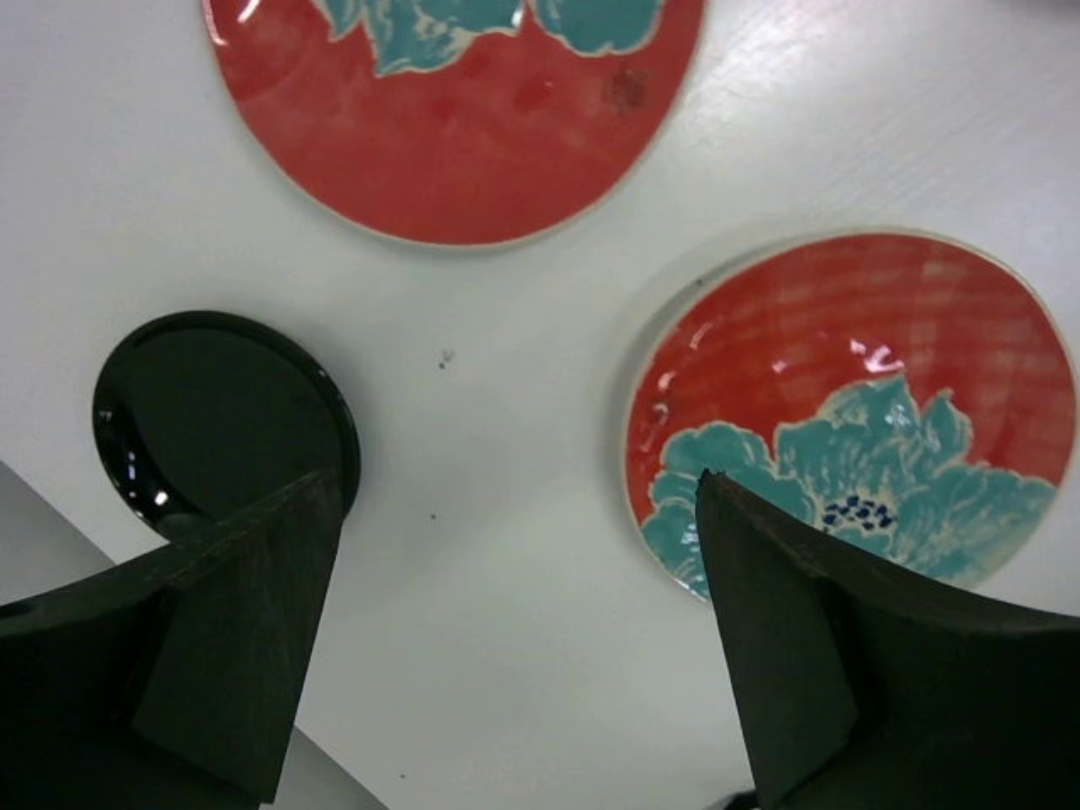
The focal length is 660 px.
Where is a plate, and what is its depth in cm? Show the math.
Pixel: (444, 122)
Opposite edges: (247, 123), (660, 123)
Size in pixels = 660 − 247 = 413 px
Actual size ≈ 18.4 cm
Distance = focal length × actual size / size in pixels = 660 × 18.4 / 413 = 29.4 cm
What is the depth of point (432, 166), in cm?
30.2
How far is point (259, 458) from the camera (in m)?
0.365
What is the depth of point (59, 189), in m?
0.333
